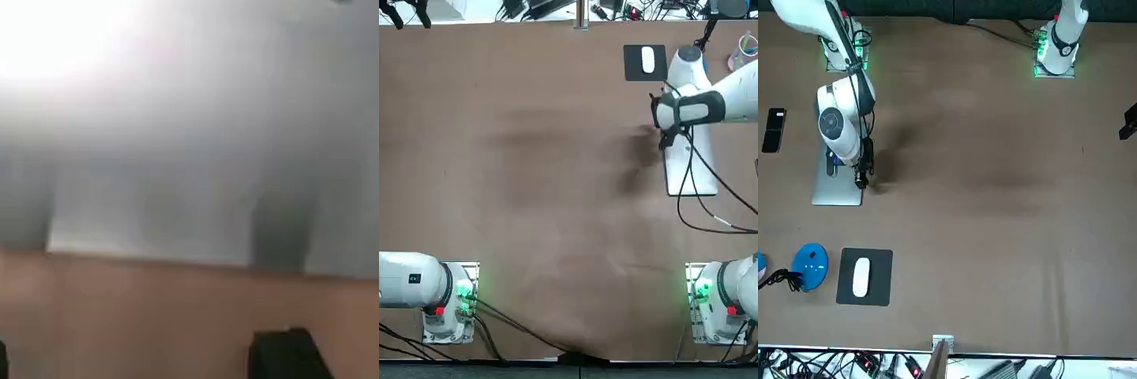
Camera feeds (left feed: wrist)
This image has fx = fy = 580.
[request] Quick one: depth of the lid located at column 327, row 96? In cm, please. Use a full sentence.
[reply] The z-distance from the camera to the lid located at column 327, row 96 is 18.8 centimeters.
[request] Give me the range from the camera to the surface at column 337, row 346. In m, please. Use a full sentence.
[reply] The surface at column 337, row 346 has a depth from the camera of 0.200 meters.
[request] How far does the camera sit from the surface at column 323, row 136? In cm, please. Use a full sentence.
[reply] The camera sees the surface at column 323, row 136 at a depth of 18.9 centimeters.
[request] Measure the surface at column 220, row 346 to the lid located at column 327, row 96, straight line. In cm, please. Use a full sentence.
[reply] The surface at column 220, row 346 and the lid located at column 327, row 96 are 9.0 centimeters apart.
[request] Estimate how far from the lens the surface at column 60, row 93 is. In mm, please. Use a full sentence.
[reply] The surface at column 60, row 93 sits 176 millimeters from the camera.
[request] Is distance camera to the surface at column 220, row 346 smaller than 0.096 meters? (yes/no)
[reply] No
